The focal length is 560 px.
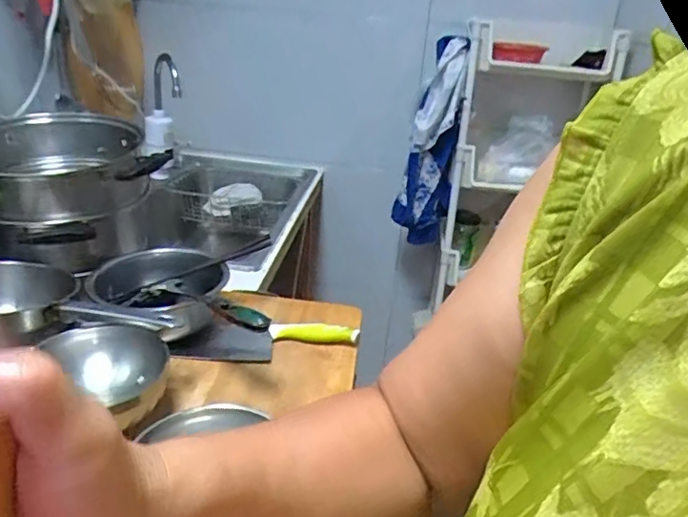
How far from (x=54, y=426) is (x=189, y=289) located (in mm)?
661

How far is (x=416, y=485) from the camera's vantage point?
1.071 ft

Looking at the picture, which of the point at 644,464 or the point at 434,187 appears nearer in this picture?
the point at 644,464

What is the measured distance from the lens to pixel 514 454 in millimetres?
238

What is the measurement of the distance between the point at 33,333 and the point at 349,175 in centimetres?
118.1

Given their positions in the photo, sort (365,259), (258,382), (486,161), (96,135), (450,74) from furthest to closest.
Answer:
(365,259) → (486,161) → (450,74) → (96,135) → (258,382)

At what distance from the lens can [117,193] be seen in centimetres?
79.3

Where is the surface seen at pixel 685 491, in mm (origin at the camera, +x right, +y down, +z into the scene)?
(108, 74, 179)

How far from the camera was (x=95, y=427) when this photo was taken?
189 mm

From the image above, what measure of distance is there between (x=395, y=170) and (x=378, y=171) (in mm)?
75

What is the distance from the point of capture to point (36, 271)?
2.488 feet

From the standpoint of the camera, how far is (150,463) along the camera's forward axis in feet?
0.778

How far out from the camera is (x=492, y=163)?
1409 mm

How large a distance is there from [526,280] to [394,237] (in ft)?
5.483

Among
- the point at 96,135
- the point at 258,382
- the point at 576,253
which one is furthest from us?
the point at 96,135

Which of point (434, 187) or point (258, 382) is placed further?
point (434, 187)

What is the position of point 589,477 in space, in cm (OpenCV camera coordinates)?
(8.6, 7.7, 19.8)

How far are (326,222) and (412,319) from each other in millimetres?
392

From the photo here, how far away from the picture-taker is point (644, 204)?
0.219 meters

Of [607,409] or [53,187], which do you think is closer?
[607,409]

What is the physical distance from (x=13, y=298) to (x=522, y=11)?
1599 mm

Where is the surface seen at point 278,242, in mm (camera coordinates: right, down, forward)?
(-130, -31, 1126)

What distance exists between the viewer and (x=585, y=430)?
0.691ft
